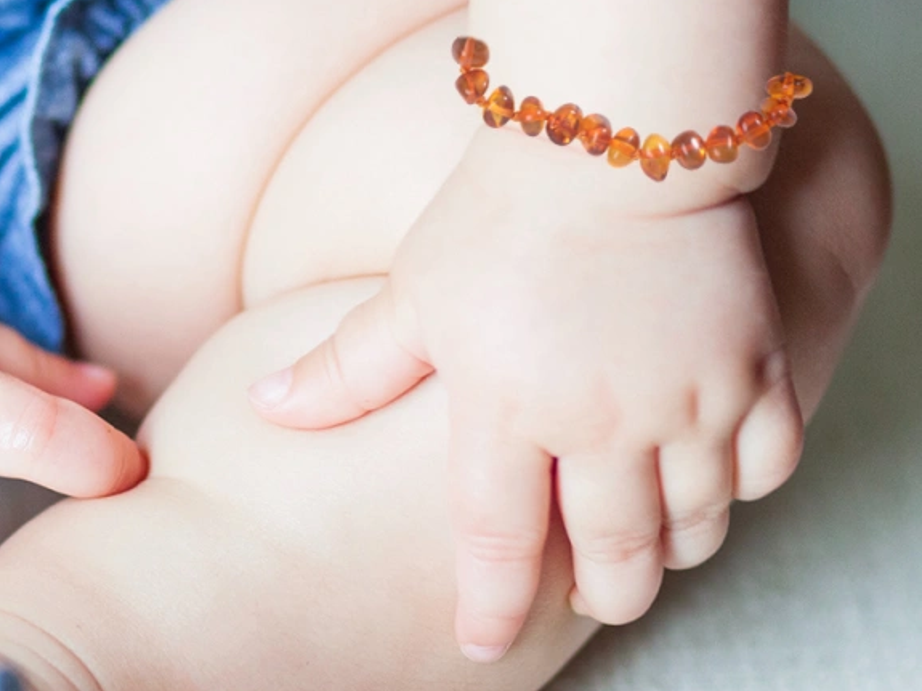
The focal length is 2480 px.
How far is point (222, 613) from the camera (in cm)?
34.6
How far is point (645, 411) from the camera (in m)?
0.339
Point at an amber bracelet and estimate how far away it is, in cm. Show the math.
Pixel: (626, 138)
Edges: (459, 93), (796, 122)
Size in pixels = √((796 - 459)² + (122 - 93)²) = 338 px
True size ≈ 4.6 cm
Depth = focal length · true size / size in pixels = 2480 · 4.6 / 338 = 33.8 cm
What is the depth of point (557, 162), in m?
0.339
